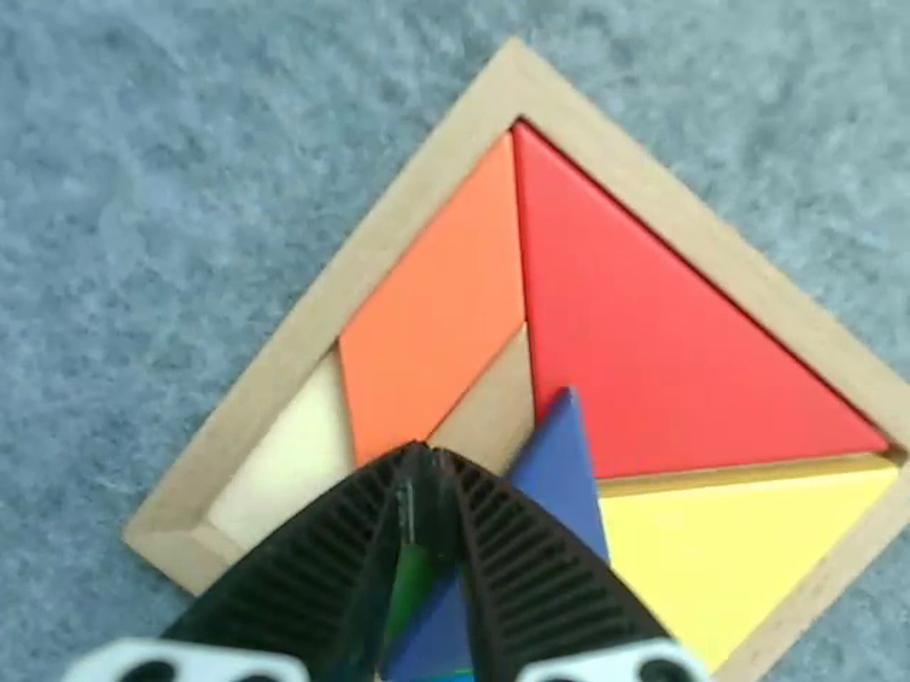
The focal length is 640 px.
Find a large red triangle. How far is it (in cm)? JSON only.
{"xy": [654, 343], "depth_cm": 12.0}
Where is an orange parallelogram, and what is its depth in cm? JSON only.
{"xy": [434, 320], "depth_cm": 11.9}
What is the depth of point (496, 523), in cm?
10.0
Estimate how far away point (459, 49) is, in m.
0.121
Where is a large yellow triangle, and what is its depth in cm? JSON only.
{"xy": [725, 546], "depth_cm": 12.6}
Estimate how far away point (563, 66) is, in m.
0.122
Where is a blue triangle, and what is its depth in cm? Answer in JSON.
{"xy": [565, 461], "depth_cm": 11.6}
